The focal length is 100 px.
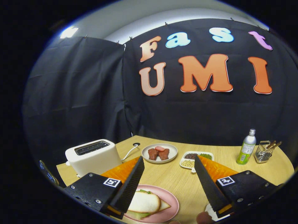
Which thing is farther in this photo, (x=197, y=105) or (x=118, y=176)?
(x=197, y=105)

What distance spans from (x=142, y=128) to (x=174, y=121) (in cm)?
45.5

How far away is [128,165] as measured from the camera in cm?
11.6

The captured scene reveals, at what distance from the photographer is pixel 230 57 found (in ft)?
1.356

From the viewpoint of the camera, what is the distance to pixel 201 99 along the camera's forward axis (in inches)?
24.49

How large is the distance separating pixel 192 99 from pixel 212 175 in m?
0.668

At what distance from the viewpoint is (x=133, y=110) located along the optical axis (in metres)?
1.150

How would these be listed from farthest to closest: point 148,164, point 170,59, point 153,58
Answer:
point 153,58 → point 170,59 → point 148,164

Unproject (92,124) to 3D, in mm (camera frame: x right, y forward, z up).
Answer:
(-577, 901, -132)

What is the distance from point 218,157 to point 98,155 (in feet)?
1.706

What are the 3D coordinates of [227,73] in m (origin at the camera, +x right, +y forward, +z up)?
(0.475, 0.460, 0.294)

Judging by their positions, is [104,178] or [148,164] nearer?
[104,178]

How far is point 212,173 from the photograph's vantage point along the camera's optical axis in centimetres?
7.4

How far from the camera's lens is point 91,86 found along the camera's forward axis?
89.2 centimetres

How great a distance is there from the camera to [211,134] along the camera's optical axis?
599 mm

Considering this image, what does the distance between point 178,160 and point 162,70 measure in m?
0.774

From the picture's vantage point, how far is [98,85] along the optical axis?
37.46 inches
